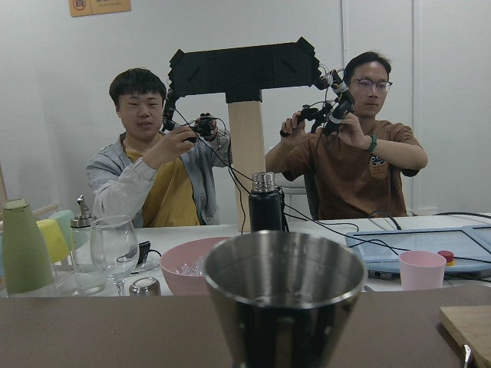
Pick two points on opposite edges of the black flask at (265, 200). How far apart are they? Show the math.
Physical size ≈ 6.7 cm
Edge pixels: (248, 202), (280, 200)
Size in pixels = sqrt((280 - 248)^2 + (202 - 200)^2) = 32 px
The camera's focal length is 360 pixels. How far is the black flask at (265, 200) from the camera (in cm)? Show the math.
Distance = focal length * physical size / size in pixels = 360 * 6.7 / 32 = 75.4 cm
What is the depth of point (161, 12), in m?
2.267
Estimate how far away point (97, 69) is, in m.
2.354
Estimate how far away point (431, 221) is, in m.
1.077
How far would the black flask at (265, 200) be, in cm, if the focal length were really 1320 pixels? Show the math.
Distance = focal length * physical size / size in pixels = 1320 * 6.7 / 32 = 276.4 cm
